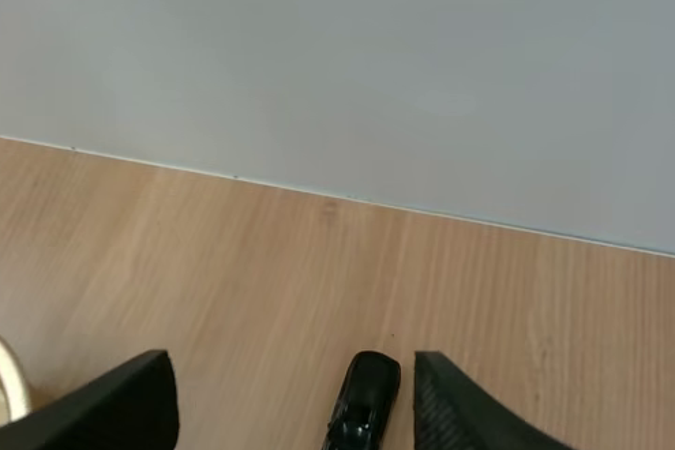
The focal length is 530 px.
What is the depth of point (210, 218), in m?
0.352
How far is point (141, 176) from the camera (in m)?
0.378
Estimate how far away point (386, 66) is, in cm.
23.4
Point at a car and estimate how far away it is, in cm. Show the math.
Location: (367, 396)
Opposite edges: (331, 413), (385, 429)
Span in pixels = √((385 - 331)² + (429 - 413)²) = 56 px
Physical span ≈ 2.7 cm
Depth = focal length × physical span / span in pixels = 530 × 2.7 / 56 = 25.6 cm
